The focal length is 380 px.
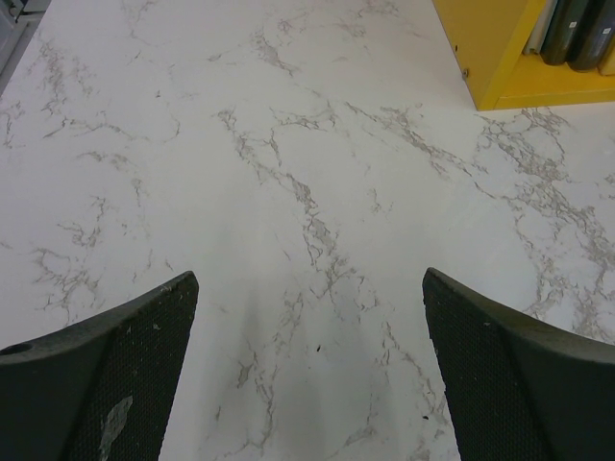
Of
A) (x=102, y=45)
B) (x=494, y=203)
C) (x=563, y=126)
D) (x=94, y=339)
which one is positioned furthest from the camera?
(x=102, y=45)

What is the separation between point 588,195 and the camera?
0.25 meters

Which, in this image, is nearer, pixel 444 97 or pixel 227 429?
pixel 227 429

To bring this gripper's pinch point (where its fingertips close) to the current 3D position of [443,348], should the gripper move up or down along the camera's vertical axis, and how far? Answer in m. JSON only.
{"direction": "down", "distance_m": 0.021}

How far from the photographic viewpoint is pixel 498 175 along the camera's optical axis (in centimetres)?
25.7

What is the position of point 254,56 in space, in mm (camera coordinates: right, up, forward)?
(-52, 155, 329)

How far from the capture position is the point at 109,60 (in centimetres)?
33.5

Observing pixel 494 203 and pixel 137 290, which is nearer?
pixel 137 290

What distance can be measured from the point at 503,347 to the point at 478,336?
13 millimetres

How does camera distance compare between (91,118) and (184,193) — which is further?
(91,118)

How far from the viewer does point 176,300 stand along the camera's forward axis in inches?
4.99

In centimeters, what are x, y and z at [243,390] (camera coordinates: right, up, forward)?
(-3.6, -8.3, 19.5)

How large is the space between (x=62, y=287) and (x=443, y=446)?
0.23 metres

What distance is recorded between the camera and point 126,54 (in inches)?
13.33

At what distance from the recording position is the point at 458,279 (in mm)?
221

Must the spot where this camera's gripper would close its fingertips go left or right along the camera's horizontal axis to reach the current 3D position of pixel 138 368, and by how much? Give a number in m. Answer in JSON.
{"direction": "left", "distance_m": 0.045}

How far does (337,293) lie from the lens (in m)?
0.22

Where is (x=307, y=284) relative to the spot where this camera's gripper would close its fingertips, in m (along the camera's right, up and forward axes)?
(-0.001, -0.013, 0.073)

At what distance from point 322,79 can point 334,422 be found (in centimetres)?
25.4

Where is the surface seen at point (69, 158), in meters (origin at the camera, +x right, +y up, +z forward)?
(-0.182, 0.055, 0.279)

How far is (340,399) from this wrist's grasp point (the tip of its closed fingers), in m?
0.08

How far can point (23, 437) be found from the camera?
64 millimetres

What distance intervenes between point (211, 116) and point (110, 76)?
110 mm

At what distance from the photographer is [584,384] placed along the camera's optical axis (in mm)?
61

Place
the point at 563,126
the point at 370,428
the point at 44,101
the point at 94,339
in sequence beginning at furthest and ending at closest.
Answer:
1. the point at 44,101
2. the point at 563,126
3. the point at 370,428
4. the point at 94,339

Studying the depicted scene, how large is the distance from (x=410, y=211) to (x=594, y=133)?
0.16 m

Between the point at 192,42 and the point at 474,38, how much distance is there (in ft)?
0.79
